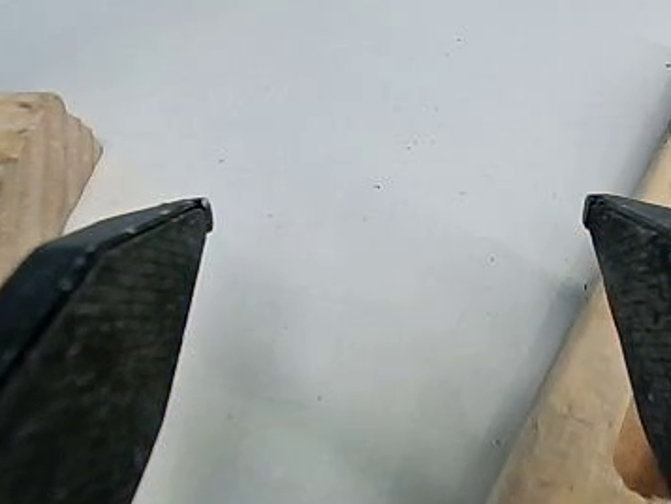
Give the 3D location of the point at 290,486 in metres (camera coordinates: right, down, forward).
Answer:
(-0.008, 0.046, 0.119)

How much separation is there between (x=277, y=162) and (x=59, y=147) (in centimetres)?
5.6

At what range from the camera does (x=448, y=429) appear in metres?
0.121

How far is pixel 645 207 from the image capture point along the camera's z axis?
0.286 feet

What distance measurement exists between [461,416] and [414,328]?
0.022m

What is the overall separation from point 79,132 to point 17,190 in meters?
0.027

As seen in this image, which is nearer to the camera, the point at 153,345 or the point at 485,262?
the point at 153,345

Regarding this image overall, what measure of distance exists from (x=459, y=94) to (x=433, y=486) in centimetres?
11.2

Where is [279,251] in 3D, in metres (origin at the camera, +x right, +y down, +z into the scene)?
(-0.014, -0.001, 0.147)

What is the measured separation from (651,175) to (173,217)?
111mm

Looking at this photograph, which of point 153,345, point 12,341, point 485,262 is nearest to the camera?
point 12,341

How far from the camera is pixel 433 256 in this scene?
14.3 cm

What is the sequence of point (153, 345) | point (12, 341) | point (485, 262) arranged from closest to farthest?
1. point (12, 341)
2. point (153, 345)
3. point (485, 262)

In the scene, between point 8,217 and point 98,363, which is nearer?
point 98,363

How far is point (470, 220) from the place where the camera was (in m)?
0.147

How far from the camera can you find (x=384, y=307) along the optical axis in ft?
0.448

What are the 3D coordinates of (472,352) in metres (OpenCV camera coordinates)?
(0.031, 0.022, 0.129)

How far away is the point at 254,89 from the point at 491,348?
109mm

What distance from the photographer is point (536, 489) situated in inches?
3.96

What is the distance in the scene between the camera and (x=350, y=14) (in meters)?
0.198

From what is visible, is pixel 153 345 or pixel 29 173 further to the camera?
pixel 29 173

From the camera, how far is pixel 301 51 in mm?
189

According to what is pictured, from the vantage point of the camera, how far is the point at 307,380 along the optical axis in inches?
5.10
